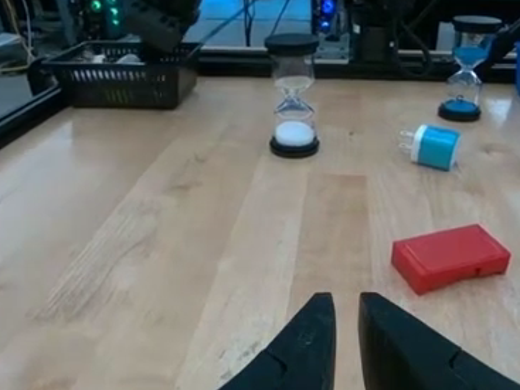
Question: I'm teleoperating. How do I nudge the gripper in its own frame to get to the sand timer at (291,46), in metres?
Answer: 0.018 m left, 0.067 m up and 0.301 m forward

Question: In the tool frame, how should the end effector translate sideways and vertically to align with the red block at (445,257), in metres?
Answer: 0.074 m right and 0.052 m down

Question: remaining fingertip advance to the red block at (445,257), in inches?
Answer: 5.8 in

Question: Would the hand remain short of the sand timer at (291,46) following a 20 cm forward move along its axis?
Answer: yes

